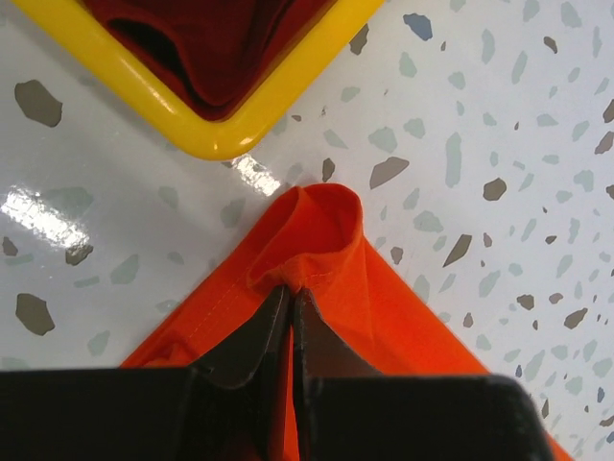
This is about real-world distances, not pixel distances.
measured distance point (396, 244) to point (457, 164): 6.1 centimeters
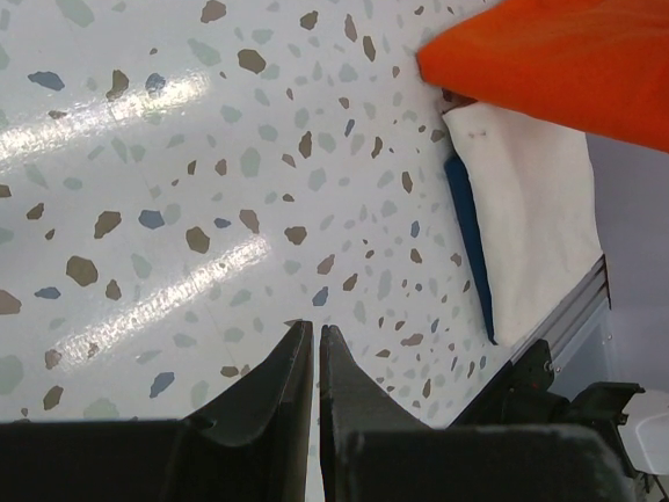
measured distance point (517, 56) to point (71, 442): 41.4 centimeters
